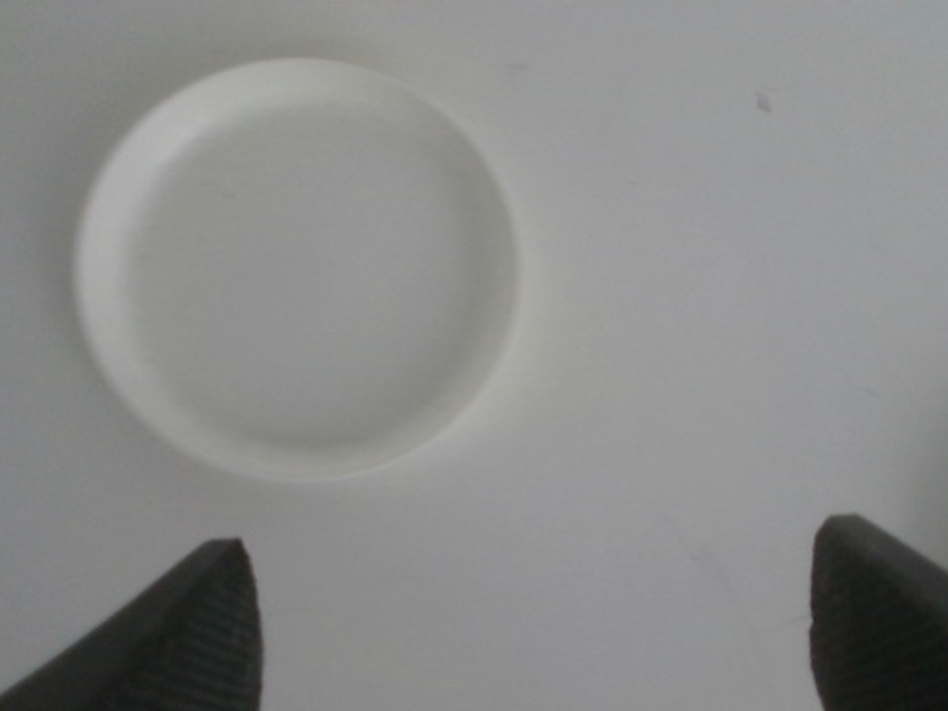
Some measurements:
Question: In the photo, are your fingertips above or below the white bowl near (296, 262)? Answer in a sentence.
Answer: The fingertips appear below the white bowl near (296, 262) in the photo.

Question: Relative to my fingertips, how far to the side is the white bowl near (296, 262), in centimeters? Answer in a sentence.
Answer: The lateral shift required before the jaws line up with the white bowl near (296, 262) is 9.8 centimeters to the left.

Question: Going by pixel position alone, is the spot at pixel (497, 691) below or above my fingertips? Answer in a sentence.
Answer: The spot at pixel (497, 691) appears below the fingertips in the picture.

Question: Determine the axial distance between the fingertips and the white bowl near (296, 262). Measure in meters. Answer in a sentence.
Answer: The remaining forward travel before the fingers are even with the white bowl near (296, 262) is 0.280 meters.

